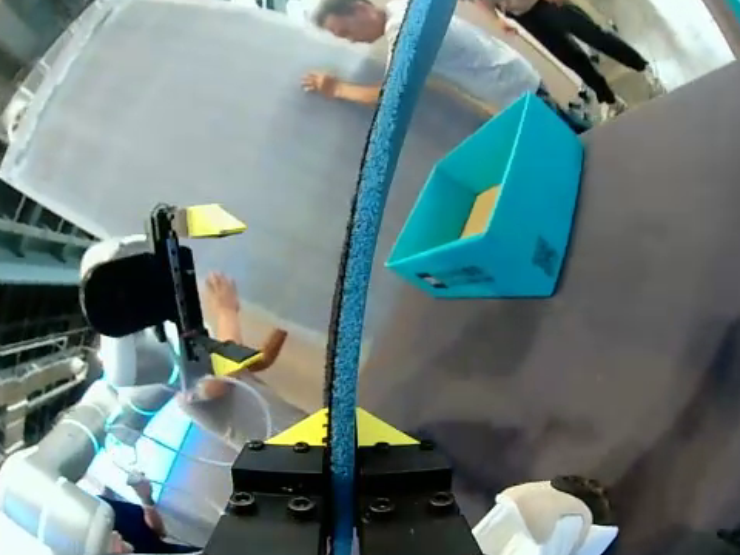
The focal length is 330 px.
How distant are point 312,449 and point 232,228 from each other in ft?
0.490

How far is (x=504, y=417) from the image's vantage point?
358mm

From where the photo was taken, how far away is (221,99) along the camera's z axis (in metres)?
1.016

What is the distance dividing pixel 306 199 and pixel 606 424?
1.078m

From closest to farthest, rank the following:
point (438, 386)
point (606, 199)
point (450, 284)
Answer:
point (606, 199) → point (438, 386) → point (450, 284)

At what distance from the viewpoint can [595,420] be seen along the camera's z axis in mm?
239

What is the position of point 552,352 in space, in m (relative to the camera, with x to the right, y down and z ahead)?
(0.225, 0.088, 0.345)

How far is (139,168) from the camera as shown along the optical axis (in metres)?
0.961

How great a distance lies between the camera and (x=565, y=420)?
274 mm

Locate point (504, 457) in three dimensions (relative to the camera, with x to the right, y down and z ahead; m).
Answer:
(0.163, 0.207, 0.316)

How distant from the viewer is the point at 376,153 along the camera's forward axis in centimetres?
6.3

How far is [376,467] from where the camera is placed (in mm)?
72

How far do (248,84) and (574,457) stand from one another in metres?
1.390

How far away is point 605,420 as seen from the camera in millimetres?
229

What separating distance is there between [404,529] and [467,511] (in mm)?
353

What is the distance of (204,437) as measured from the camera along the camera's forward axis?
5.244 feet

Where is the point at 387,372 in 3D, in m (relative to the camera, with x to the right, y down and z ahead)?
(0.044, 0.226, 0.754)

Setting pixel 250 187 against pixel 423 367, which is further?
pixel 250 187

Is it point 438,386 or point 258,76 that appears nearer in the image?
point 438,386

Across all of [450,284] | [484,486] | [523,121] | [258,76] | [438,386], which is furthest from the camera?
[258,76]

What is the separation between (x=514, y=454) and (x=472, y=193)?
637 mm

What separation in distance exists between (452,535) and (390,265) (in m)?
0.631

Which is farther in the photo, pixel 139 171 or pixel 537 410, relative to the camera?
pixel 139 171
